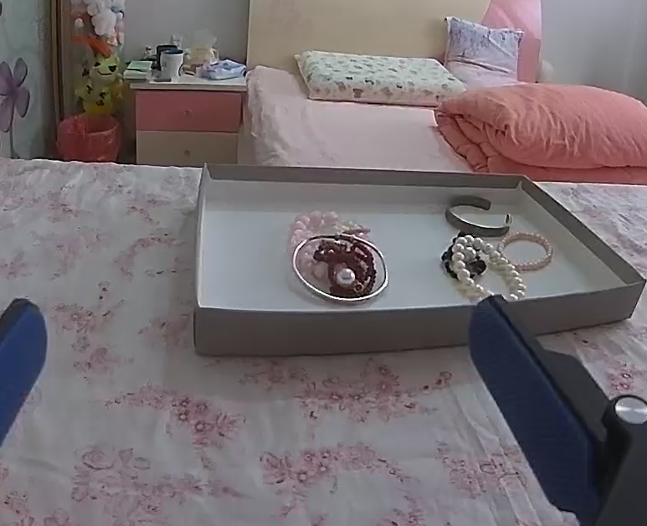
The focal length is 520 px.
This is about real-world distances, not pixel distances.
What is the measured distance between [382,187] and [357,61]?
1715 millimetres

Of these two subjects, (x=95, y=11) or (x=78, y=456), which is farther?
(x=95, y=11)

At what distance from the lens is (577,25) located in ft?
7.842

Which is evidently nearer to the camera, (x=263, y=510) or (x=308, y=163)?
(x=263, y=510)

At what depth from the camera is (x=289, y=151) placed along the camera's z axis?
140.3cm

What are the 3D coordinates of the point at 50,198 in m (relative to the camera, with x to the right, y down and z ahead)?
(-0.244, -0.051, 0.414)

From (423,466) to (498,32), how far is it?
2.400 metres

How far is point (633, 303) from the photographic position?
13.53 inches

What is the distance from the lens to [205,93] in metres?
1.893

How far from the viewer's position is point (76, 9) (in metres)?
1.747

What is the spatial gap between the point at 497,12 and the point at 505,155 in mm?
1329

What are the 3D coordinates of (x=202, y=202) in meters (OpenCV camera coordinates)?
(-0.099, -0.049, 0.412)

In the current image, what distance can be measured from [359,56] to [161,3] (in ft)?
2.999

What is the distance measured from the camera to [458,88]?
1.924m

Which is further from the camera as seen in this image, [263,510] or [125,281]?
[125,281]

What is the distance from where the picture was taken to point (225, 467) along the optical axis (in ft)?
0.738

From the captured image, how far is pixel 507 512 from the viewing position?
0.217 metres

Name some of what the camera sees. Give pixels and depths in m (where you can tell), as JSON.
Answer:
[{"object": "orange quilt", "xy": [554, 121], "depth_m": 1.264}, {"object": "pink nightstand", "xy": [187, 119], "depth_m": 1.937}, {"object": "grey bangle", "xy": [477, 214]}, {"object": "grey shallow box", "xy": [346, 337], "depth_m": 0.294}, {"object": "pink bead bracelet", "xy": [527, 250]}, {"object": "white pearl bracelet", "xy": [489, 270]}]
